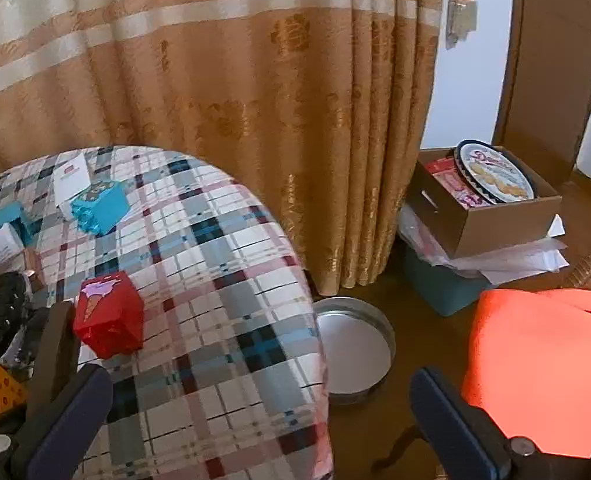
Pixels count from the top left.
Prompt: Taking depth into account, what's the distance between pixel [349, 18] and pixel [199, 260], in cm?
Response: approx 48.5 cm

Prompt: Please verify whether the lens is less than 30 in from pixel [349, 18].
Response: Yep.

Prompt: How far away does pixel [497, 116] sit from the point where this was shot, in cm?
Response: Pixel [497, 116] sits about 101.7 cm away.

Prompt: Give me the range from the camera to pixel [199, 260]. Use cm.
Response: It's about 23.7 cm away.

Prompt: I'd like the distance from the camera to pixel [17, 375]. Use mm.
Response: 149 mm.

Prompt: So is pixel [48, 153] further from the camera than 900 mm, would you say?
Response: Nope.

